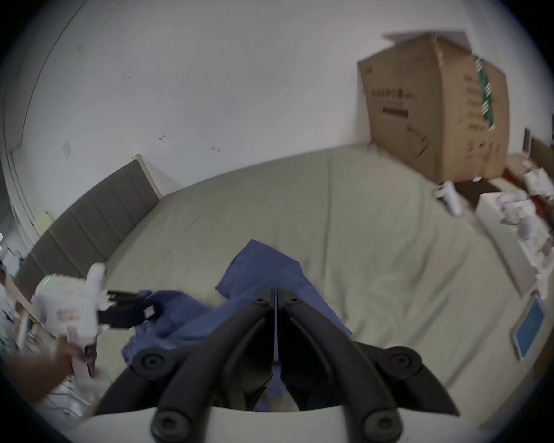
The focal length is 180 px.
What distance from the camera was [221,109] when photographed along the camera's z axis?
0.824 m

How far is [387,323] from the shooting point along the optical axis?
0.660 ft

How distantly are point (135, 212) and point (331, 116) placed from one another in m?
1.319

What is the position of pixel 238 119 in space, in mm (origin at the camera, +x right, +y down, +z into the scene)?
(-212, -570, 864)

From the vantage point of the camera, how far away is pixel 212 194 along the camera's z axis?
80.0 cm

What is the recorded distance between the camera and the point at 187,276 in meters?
0.395

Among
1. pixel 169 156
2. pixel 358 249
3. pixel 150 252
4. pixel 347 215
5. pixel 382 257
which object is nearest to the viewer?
pixel 382 257

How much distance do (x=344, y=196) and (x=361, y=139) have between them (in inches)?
25.52

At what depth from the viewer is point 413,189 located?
42.7 cm

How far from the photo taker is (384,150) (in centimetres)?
72.4

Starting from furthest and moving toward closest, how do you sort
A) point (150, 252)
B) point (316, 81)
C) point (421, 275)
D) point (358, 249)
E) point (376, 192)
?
point (316, 81)
point (150, 252)
point (376, 192)
point (358, 249)
point (421, 275)

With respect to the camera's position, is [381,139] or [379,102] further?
[381,139]

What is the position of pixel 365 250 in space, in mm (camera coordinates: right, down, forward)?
(179, 58, 323)

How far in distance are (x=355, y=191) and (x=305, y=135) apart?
0.570 metres

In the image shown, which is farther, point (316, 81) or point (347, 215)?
point (316, 81)

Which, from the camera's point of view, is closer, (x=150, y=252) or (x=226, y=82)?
(x=150, y=252)

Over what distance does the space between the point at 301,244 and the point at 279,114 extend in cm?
78.4

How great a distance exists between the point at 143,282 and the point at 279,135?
93.8 cm

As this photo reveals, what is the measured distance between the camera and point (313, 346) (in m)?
0.059

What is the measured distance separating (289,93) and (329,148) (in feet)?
1.252

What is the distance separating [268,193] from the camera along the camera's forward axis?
2.099 feet

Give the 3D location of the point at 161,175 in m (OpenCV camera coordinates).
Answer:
(-0.837, -0.328, 1.066)

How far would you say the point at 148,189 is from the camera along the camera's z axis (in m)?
1.027
